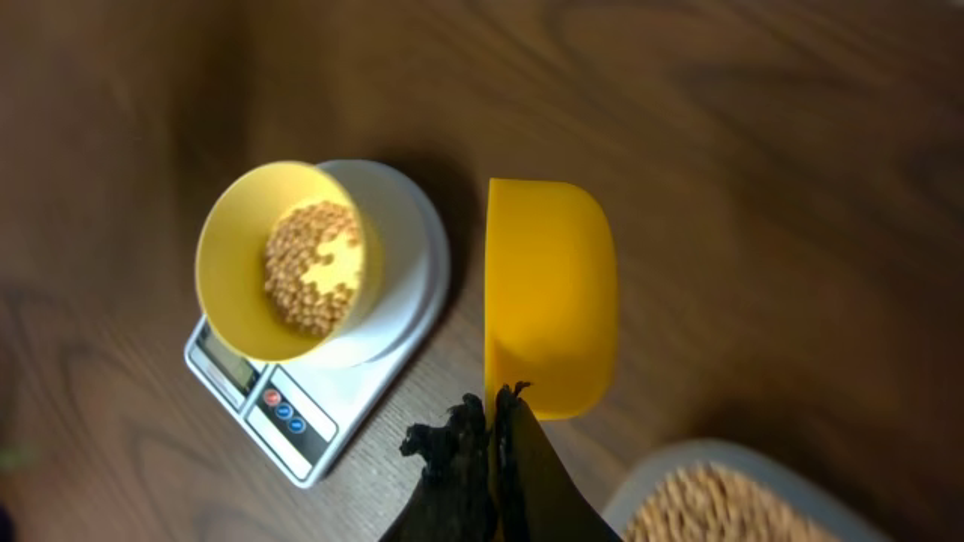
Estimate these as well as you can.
The scoop @ <550, 253> less wide than 7 centimeters?
(1) Yes
(2) No
=> 1
Who's closer to the camera, the white scale or the scoop @ <550, 253>?
(1) the scoop
(2) the white scale
=> 1
Give an estimate of the overall length of the scoop @ <550, 253>.
(1) 3.1 centimeters
(2) 1.6 centimeters
(3) 11.2 centimeters
(4) 5.9 centimeters
=> 4
